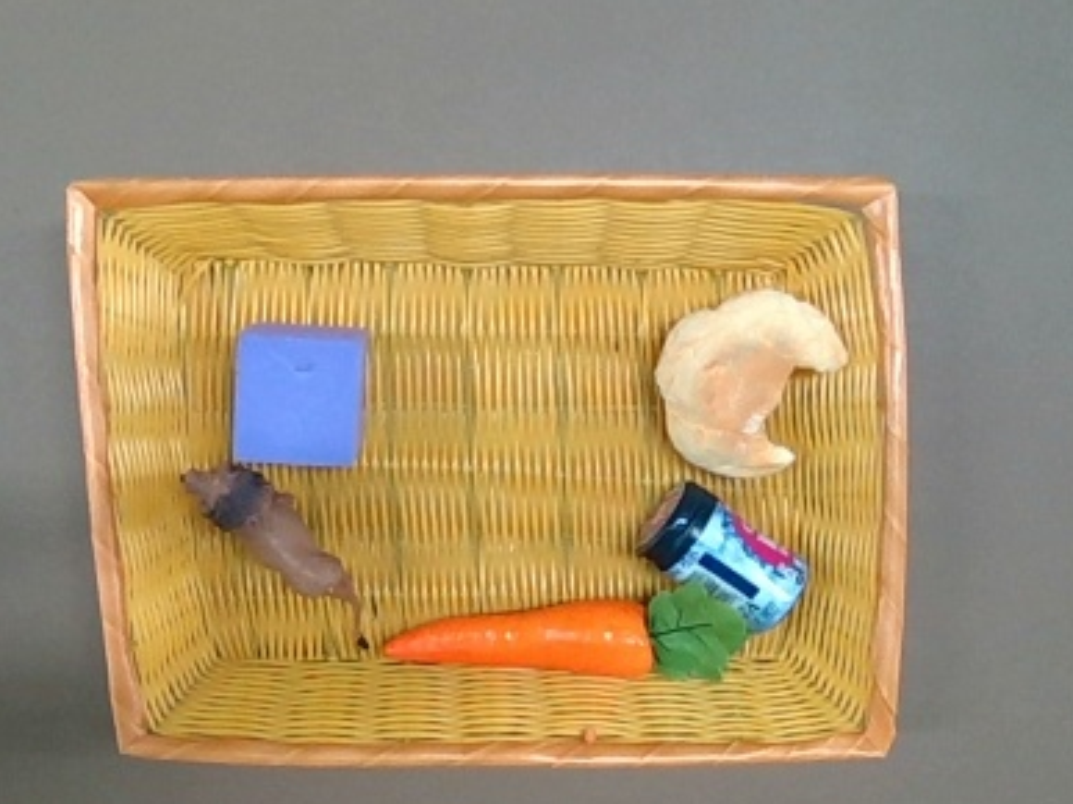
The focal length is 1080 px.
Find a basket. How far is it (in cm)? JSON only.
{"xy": [519, 303], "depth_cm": 55.9}
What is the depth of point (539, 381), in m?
0.564
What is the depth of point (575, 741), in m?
0.537
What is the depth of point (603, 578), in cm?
57.7
